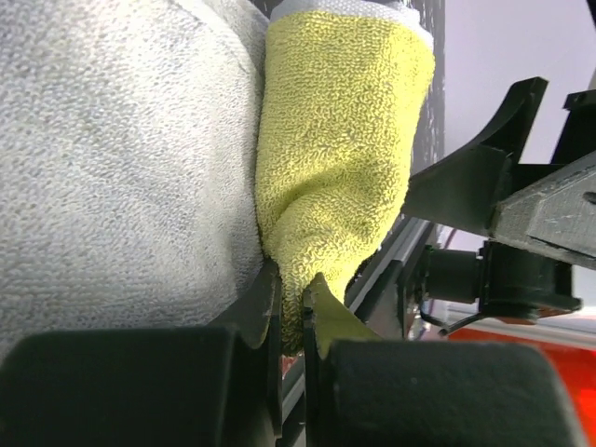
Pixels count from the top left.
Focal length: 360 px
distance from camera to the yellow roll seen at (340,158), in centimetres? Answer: 12.8 cm
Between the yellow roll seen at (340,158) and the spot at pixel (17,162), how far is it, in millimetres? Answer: 91 mm
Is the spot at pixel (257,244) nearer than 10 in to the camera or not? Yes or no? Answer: yes
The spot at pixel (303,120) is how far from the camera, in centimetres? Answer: 12.9 cm
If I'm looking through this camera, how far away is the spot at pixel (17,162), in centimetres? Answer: 7.7 cm
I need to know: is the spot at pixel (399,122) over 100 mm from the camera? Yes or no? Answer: yes
